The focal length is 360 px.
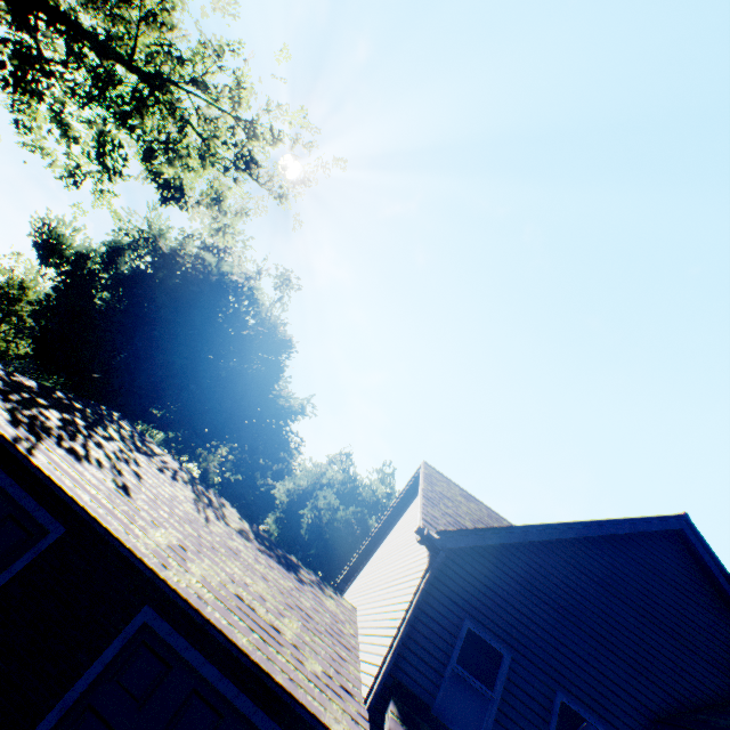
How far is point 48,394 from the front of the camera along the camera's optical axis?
9422 mm

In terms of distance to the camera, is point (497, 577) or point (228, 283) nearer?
point (497, 577)

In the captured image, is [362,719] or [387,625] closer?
[362,719]

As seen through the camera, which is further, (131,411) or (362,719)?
(131,411)

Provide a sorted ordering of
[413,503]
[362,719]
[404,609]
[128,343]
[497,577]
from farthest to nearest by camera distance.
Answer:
[128,343] → [413,503] → [497,577] → [404,609] → [362,719]

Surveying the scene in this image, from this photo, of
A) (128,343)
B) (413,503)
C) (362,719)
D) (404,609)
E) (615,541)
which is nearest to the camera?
(362,719)

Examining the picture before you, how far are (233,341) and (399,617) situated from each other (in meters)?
30.4

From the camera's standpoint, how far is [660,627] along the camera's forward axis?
26.2 ft

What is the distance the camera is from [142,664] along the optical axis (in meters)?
5.82

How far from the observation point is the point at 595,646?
7480mm

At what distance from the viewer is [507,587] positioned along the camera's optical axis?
7.72 m

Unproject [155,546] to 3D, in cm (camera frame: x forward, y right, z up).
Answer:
(607, -348, -302)

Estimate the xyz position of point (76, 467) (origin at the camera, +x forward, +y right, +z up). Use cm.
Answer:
(673, -531, -188)

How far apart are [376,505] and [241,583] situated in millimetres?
44316

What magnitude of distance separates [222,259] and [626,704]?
115 ft

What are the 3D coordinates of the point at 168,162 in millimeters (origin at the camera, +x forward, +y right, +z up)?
(10336, -5572, 5733)

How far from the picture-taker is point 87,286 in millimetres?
28266

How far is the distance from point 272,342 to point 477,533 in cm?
3237

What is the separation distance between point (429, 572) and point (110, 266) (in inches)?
1317

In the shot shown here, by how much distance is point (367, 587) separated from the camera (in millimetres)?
11586

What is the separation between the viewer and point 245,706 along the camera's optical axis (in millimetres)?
5785

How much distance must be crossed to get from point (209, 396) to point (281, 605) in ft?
102

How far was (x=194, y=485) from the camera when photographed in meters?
11.2
